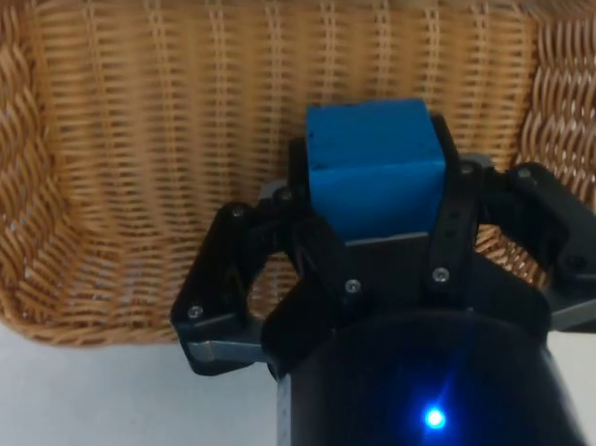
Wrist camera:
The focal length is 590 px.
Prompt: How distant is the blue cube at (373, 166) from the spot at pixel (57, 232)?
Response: The distance from the spot at pixel (57, 232) to the blue cube at (373, 166) is 197 millimetres.

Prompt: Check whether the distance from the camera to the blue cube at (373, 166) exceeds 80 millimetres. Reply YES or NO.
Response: YES

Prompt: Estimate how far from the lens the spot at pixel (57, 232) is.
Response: Seen from the camera, the spot at pixel (57, 232) lies at a depth of 308 millimetres.

